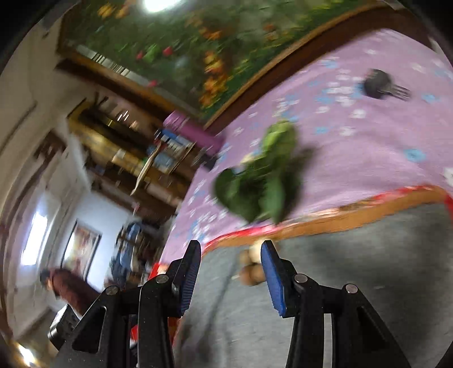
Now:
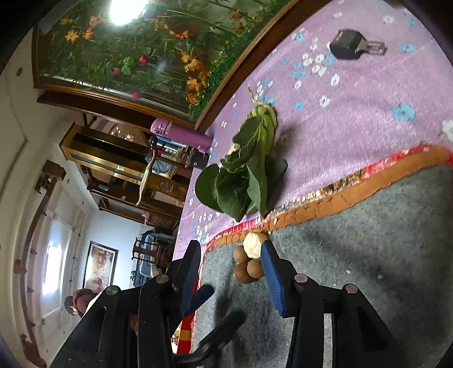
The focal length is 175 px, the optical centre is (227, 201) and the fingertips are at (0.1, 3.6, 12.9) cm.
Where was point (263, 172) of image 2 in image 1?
[280, 184]
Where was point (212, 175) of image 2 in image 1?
[226, 178]
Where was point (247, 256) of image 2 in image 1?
[252, 260]
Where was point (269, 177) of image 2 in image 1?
[286, 190]
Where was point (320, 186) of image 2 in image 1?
[334, 205]
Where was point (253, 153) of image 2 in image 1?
[276, 165]
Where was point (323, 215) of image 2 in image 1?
[334, 231]
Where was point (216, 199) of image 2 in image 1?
[229, 202]
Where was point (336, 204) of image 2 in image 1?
[347, 222]
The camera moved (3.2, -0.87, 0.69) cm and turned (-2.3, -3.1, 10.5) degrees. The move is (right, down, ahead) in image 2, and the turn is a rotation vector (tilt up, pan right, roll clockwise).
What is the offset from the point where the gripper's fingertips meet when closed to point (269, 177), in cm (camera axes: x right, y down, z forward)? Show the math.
Same point in image 1: (286, 190)
Lens distortion: small
Corrected for the turn = (286, 190) rotated by (2.3, 3.1, -10.5) degrees = (293, 171)
Disparity in x = 293 − 269 = 24 px
Pixels from centre = 293 − 227 = 66 px
Depth = (focal length × move right − pixels from centre × move ahead) ÷ disparity = (175 × 3.2 − 66 × 0.69) ÷ 24 = (560 − 45.54) ÷ 24 = 514.46 ÷ 24 = 21.4 cm
Right of the camera = (x − centre x) × depth ÷ focal length = (269 − 227) × 21.4 ÷ 175 = 5.1 cm
Down from the camera = (y − centre y) × depth ÷ focal length = (177 − 201) × 21.4 ÷ 175 = -2.9 cm
From the fingertips = (right, down, depth) − fingertips = (5.1, -2.9, 21.4) − (0.1, 3.6, 12.9) = (5.0, -6.5, 8.5) cm
Between the fingers? no
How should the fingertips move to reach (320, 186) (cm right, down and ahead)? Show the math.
Same point in image 1: (334, 205)
Lens distortion: too large to triangulate
Estimated depth ≈ 14.7 cm
Right of the camera ≈ 8.7 cm
Down from the camera ≈ -1.4 cm
From the fingertips = (right, down, depth) − fingertips = (8.7, -1.4, 14.7) − (0.1, 3.6, 12.9) = (8.6, -5.0, 1.8) cm
Between the fingers? no
